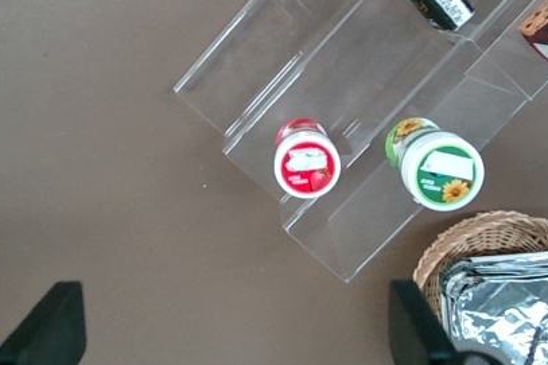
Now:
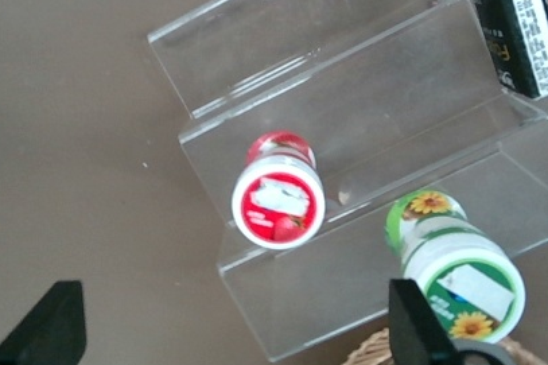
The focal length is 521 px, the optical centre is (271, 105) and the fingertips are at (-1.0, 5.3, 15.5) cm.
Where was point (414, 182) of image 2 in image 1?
[396, 117]
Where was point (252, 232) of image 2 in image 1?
[296, 191]
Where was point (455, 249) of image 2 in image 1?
[424, 144]
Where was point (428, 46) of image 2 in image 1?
[374, 20]
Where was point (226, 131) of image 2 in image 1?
[255, 133]
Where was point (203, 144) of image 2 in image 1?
[243, 149]
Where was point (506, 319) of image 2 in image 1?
[475, 178]
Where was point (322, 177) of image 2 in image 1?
[333, 138]
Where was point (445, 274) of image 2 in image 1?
[423, 162]
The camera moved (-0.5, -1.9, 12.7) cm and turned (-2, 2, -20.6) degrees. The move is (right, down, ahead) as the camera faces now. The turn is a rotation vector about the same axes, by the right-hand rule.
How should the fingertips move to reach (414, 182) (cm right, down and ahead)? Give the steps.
Match in image 1: (396, 117)
Lens distortion: small
With the camera's turn undone = (396, 117) rotated by (2, -2, 20.6) degrees = (368, 139)
Shift in x = 368 − 414 = -46 px
Pixels from centre = 368 − 271 = 97 px
Depth = (focal length × move right − pixels from centre × move ahead) / shift = (521 × (-0.5) − 97 × 12.7) / (-46) = (-260.5 − 1231.9) / (-46) = -1492.4 / (-46) = 32.4 cm
Right of the camera = (x − centre x) × depth / focal length = (414 − 271) × 32.4 / 521 = 8.9 cm
Down from the camera = (y − centre y) × depth / focal length = (182 − 105) × 32.4 / 521 = 4.8 cm
From the fingertips = (right, down, depth) − fingertips = (8.9, 4.8, 32.4) − (-1.0, 5.3, 15.5) = (9.9, -0.5, 16.9) cm
If I closed now, would that point be between the fingertips? no
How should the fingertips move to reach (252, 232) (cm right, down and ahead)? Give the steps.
Match in image 1: (296, 191)
Lens distortion: small
With the camera's turn undone = (296, 191) rotated by (2, -2, 20.6) degrees = (250, 173)
Shift in y = 173 − 232 = -59 px
Pixels from centre = 173 − 105 = 68 px
Depth = (focal length × move down − pixels from centre × move ahead) / shift = (521 × (-1.9) − 68 × 12.7) / (-59) = (-989.9 − 863.6) / (-59) = -1853.5 / (-59) = 31.4 cm
Right of the camera = (x − centre x) × depth / focal length = (252 − 271) × 31.4 / 521 = -1.1 cm
Down from the camera = (y − centre y) × depth / focal length = (232 − 105) × 31.4 / 521 = 7.7 cm
From the fingertips = (right, down, depth) − fingertips = (-1.1, 7.7, 31.4) − (-1.0, 5.3, 15.5) = (-0.1, 2.4, 15.9) cm
If I closed now, would that point be between the fingertips? no
